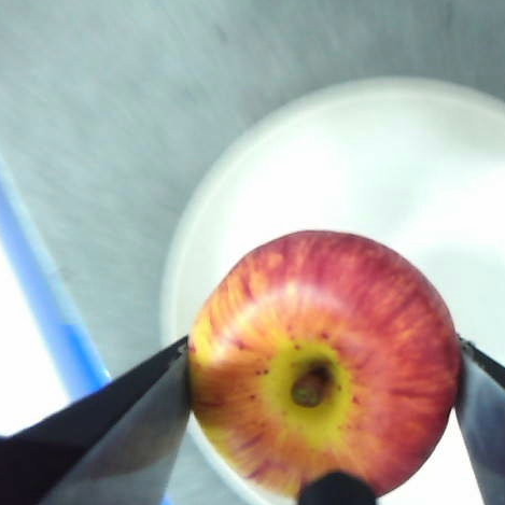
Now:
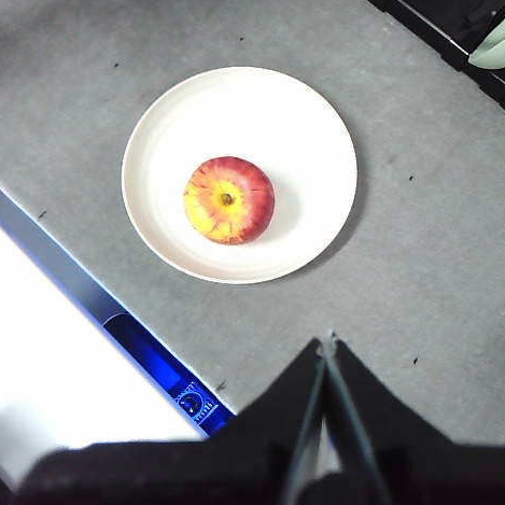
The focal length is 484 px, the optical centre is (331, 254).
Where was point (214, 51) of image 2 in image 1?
[394, 33]
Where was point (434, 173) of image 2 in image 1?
out of view
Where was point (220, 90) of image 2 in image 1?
[381, 128]
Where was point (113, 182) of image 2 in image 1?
[171, 249]
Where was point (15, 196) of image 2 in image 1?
[34, 232]
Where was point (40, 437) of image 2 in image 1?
out of view
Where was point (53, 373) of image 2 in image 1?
out of view
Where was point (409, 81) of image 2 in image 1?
out of view
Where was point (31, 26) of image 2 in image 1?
out of view
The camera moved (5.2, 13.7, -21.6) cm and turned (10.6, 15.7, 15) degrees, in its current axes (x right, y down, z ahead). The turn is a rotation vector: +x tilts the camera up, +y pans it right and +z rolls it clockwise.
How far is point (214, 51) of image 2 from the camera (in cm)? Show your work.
Match in image 1: (394, 33)
Lens distortion: small
Without the rotation = (394, 33) rotated by (-10.6, -15.7, -15) degrees = (216, 139)
Shift in y = 139 − 51 = 88 px
Pixels from centre = 139 − 254 = -115 px
Depth = (focal length × move down − pixels from centre × move ahead) / shift = (484 × 13.7 − (-115) × (-21.6)) / 88 = (6630.8 − 2484) / 88 = 4146.8 / 88 = 47.1 cm
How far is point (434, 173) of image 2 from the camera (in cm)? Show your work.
Match in image 1: out of view, so can't triangulate
Depth ≈ 44.8 cm
